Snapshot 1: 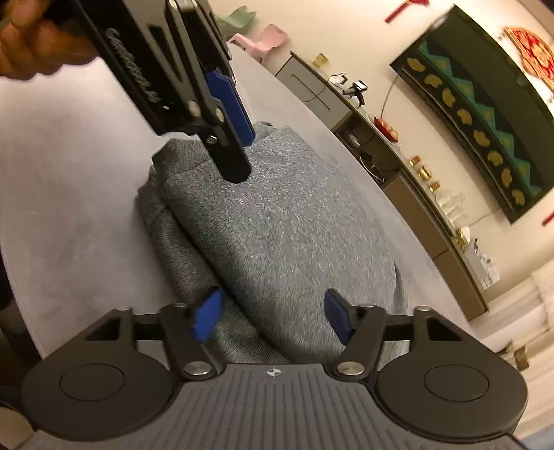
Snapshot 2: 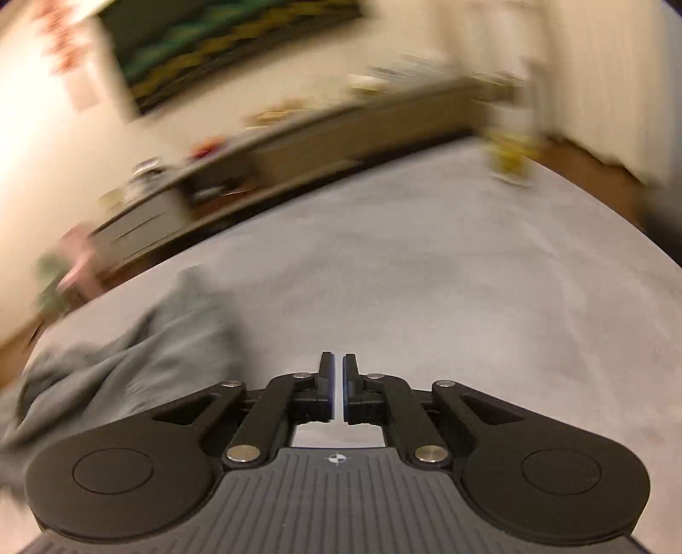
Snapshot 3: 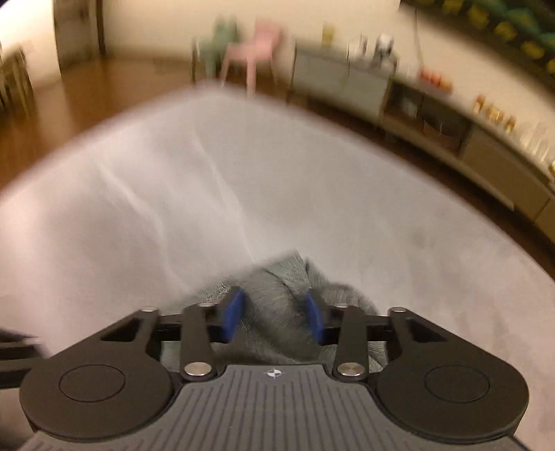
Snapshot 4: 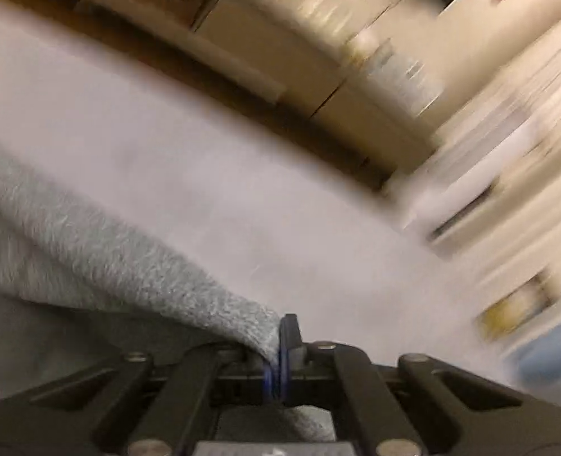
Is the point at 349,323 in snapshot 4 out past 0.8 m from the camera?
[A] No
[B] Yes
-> [A] No
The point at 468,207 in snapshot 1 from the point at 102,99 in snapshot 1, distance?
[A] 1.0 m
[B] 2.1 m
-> [B] 2.1 m
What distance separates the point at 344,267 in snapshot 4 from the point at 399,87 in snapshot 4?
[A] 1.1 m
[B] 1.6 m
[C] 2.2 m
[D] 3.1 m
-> [B] 1.6 m
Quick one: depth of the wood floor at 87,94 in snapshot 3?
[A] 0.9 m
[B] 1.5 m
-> [B] 1.5 m
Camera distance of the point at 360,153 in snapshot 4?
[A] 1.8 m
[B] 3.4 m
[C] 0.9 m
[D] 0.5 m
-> [A] 1.8 m
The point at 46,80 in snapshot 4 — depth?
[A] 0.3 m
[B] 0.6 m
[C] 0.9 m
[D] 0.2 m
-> [A] 0.3 m
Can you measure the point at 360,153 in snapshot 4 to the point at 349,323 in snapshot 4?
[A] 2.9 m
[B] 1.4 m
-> [B] 1.4 m
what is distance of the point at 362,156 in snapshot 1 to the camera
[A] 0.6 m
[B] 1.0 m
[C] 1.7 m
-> [C] 1.7 m
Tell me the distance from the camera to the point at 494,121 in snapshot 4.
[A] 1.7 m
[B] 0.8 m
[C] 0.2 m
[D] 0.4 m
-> [A] 1.7 m
